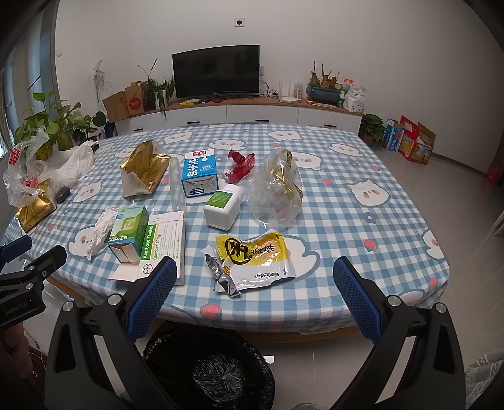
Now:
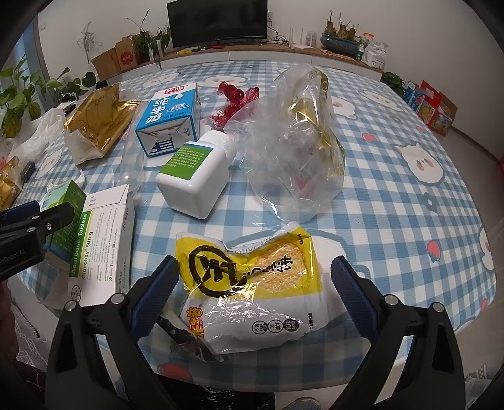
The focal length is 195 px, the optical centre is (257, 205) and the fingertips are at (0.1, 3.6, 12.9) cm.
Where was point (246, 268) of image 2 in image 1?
[251, 249]
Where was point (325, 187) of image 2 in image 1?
[292, 213]
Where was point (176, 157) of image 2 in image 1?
[214, 197]
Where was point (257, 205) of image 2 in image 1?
[255, 224]
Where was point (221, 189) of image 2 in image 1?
[236, 216]
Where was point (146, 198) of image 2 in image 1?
[189, 221]
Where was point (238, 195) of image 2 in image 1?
[245, 219]
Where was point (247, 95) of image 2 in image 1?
[247, 159]
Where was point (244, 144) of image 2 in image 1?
[248, 192]
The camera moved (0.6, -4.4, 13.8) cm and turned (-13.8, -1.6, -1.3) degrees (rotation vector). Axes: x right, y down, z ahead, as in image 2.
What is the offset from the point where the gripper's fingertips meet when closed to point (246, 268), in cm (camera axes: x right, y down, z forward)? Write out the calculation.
In image 1: (251, 249)
Lens distortion: small
Without the rotation = (251, 249) rotated by (13.8, 1.6, 1.3) degrees = (256, 201)
Parallax in y = 201 − 268 = -67 px
Pixels from centre = 201 − 205 = -4 px
Depth = (focal length × move down − pixels from centre × move ahead) ÷ parallax = (195 × (-4.4) − (-4) × 13.8) ÷ (-67) = (-858 − (-55.2)) ÷ (-67) = -802.8 ÷ (-67) = 12.0 cm
Right of the camera = (x − centre x) × depth ÷ focal length = (246 − 257) × 12.0 ÷ 195 = -0.7 cm
Down from the camera = (y − centre y) × depth ÷ focal length = (268 − 205) × 12.0 ÷ 195 = 3.9 cm
From the fingertips = (right, down, depth) − fingertips = (-0.7, 3.9, 12.0) − (0.1, 3.6, 12.9) = (-0.8, 0.3, -0.9) cm
Between the fingers? yes
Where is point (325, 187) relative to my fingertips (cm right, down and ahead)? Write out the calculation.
In image 1: (292, 213)
Lens distortion: too large to triangulate
Depth ≈ 14.2 cm
Right of the camera ≈ 5.2 cm
Down from the camera ≈ -1.4 cm
From the fingertips = (right, down, depth) − fingertips = (5.2, -1.4, 14.2) − (0.1, 3.6, 12.9) = (5.1, -5.0, 1.3) cm
Between the fingers? no
